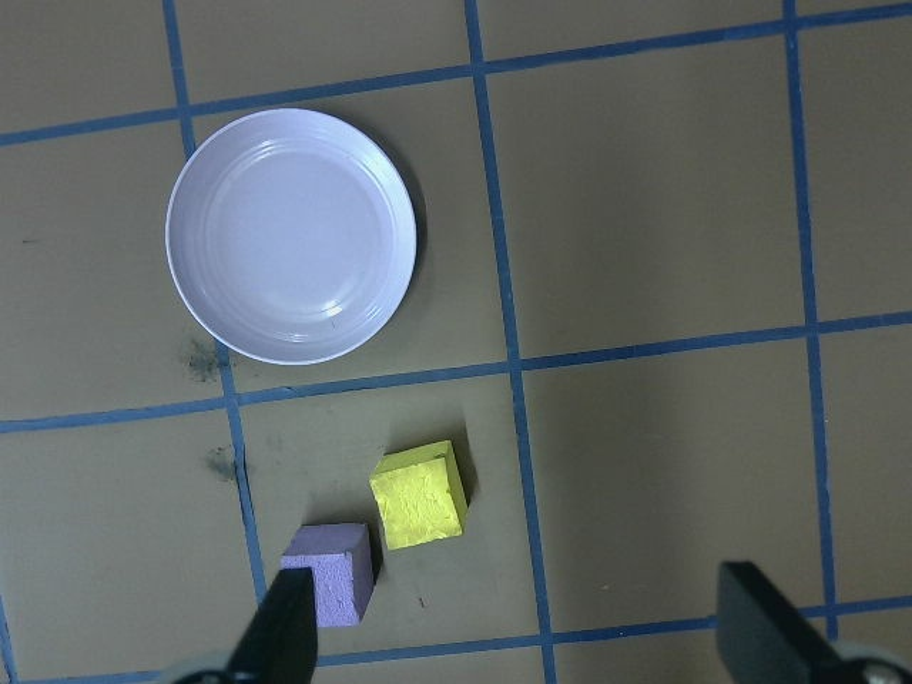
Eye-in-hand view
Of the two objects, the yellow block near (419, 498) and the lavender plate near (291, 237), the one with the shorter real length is the yellow block.
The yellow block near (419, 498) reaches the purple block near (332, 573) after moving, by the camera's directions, 6.6cm left, 5.8cm down and 0.3cm forward.
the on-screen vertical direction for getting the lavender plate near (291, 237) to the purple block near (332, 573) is down
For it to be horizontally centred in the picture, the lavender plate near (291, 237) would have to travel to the right.
